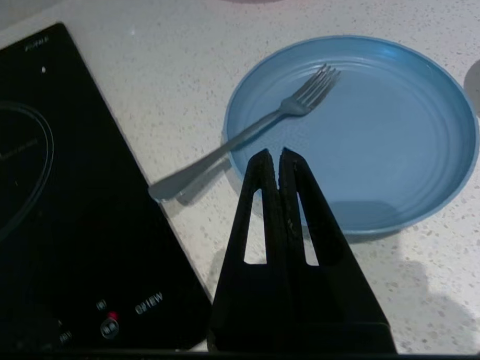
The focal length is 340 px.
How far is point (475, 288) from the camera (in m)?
0.228
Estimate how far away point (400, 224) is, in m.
0.226
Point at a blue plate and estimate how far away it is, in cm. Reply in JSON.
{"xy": [378, 156], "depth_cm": 27.3}
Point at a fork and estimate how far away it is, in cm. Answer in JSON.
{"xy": [247, 136], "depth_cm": 28.8}
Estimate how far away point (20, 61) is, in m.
0.381
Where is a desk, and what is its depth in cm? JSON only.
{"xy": [179, 52], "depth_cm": 36.5}
